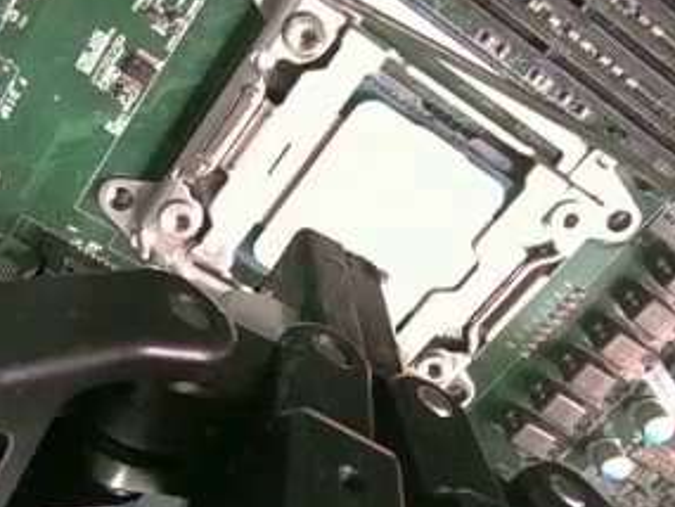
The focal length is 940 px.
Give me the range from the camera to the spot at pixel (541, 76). 20.0 centimetres
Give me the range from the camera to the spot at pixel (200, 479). 11.1 centimetres
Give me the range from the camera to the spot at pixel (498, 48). 19.6 centimetres
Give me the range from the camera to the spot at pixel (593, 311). 22.8 centimetres
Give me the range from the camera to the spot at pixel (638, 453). 24.9 centimetres
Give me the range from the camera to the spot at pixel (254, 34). 19.1 centimetres
